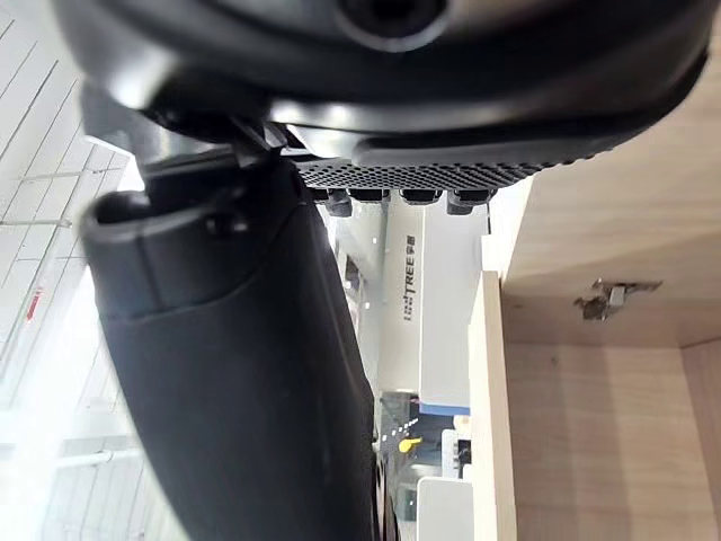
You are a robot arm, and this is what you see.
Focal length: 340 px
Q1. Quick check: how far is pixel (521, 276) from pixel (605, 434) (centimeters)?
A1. Roughly 33.6 cm

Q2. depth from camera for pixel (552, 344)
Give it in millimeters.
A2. Roughly 492 mm

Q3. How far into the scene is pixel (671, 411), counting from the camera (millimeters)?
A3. Roughly 464 mm

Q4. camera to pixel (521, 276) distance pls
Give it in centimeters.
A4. Roughly 29.3 cm

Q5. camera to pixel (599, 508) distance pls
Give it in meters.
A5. Roughly 0.437 m

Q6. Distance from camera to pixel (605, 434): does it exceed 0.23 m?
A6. Yes

